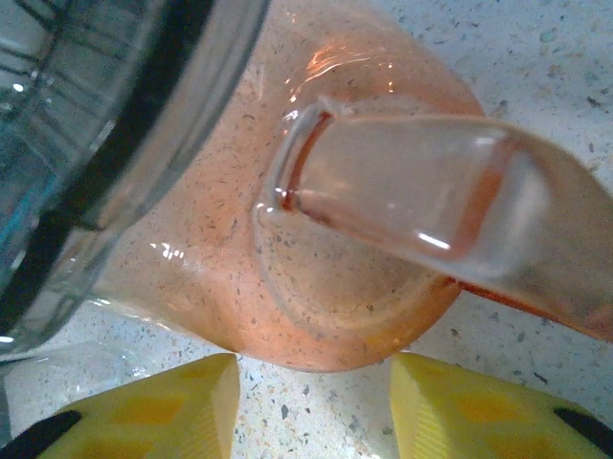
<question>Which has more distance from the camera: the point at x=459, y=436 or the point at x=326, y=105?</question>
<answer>The point at x=326, y=105.</answer>
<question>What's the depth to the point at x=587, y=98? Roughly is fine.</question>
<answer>About 4 in.</answer>
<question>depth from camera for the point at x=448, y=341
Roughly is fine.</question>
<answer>About 4 in.</answer>
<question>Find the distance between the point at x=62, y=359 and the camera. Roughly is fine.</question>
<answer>About 10 in.</answer>
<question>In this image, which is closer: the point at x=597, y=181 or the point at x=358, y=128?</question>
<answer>The point at x=597, y=181.</answer>
